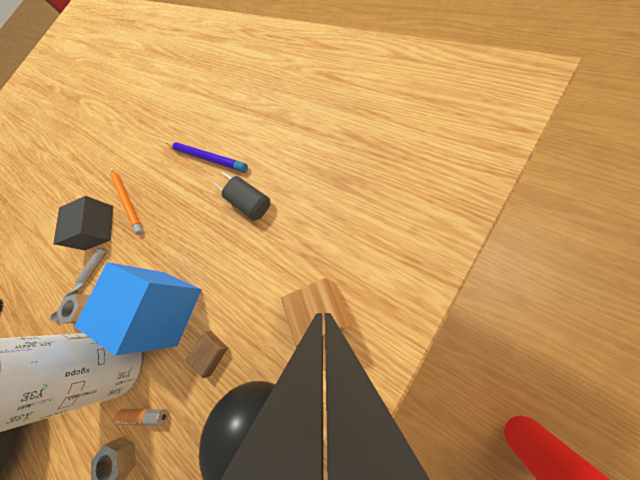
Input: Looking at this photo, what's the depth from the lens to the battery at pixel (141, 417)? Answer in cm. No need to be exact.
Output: 19 centimetres
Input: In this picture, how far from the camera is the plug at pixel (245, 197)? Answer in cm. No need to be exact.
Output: 21 centimetres
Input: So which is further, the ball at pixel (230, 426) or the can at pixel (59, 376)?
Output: The can
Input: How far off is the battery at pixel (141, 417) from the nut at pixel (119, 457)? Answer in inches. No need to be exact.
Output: 1 inch
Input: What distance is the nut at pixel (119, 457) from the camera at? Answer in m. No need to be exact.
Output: 0.18 metres
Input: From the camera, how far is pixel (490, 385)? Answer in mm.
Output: 634 millimetres
